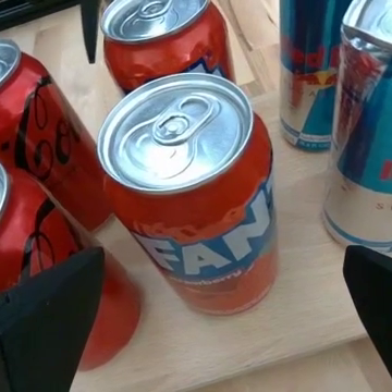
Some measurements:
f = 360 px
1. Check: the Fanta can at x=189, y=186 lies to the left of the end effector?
Yes.
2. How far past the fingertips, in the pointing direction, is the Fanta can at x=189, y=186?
9 mm.
